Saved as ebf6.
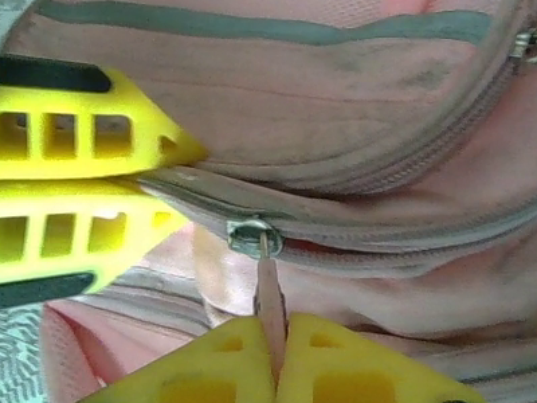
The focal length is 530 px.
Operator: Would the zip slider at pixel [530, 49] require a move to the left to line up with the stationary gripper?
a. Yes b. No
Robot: a
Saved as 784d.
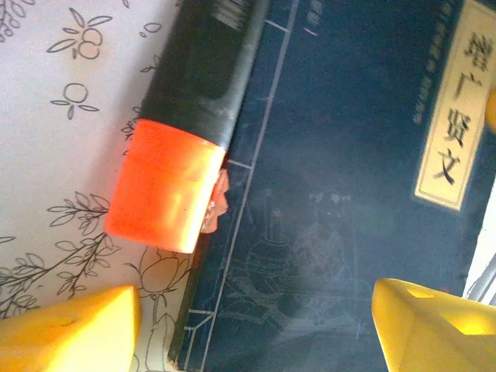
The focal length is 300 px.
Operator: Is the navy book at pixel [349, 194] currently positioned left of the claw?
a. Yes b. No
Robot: b
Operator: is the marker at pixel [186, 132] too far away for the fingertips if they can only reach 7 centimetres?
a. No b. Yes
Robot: a
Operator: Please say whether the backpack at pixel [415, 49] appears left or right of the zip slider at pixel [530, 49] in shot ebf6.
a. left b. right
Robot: a
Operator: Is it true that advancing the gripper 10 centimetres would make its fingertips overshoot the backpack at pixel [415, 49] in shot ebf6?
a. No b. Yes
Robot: b
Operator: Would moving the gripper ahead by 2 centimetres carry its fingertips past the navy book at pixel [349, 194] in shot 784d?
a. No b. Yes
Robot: a
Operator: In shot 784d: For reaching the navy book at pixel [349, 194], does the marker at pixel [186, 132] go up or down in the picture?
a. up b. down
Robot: b
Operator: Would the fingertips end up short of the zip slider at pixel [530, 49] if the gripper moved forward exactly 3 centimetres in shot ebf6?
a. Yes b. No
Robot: a
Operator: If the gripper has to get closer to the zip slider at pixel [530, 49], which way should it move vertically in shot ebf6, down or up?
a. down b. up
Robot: b
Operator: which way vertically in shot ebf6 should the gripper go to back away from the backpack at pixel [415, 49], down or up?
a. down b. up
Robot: a
